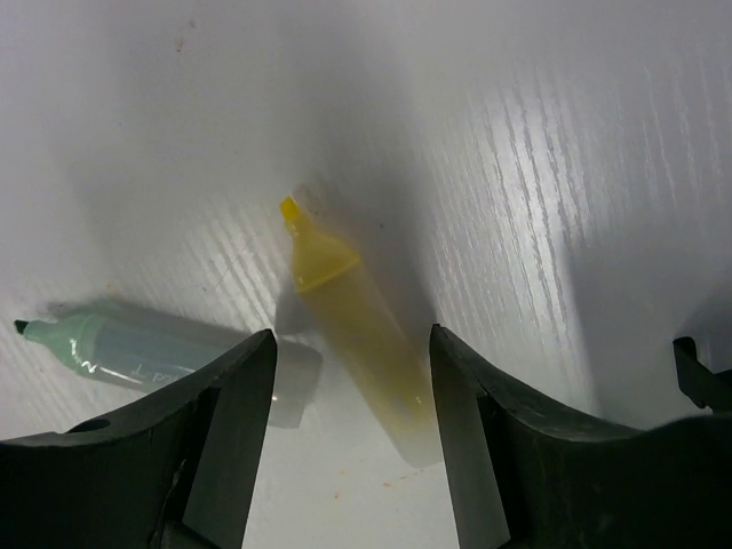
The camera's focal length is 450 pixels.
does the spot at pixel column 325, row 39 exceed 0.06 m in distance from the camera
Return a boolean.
true
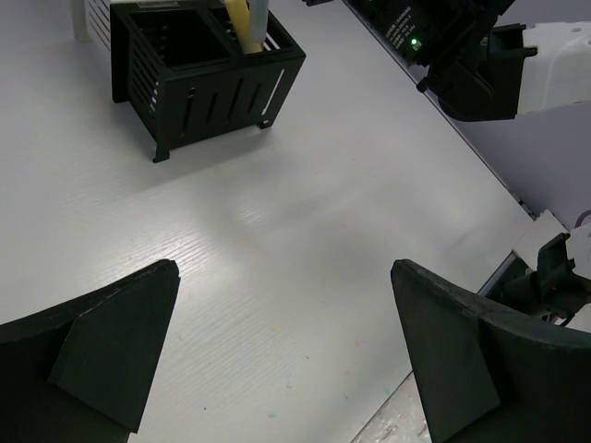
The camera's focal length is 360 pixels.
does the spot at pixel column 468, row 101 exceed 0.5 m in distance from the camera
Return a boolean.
false
